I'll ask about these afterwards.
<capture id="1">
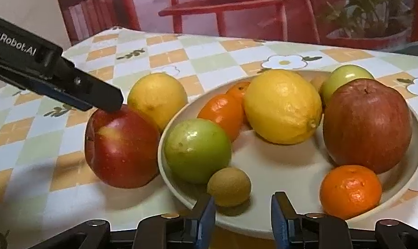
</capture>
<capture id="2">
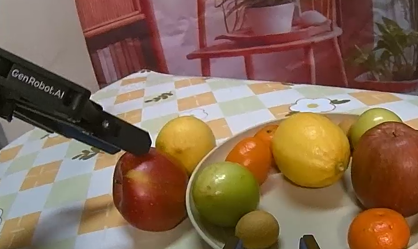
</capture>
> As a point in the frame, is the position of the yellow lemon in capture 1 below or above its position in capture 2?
Above.
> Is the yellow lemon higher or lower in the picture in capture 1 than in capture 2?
Higher.
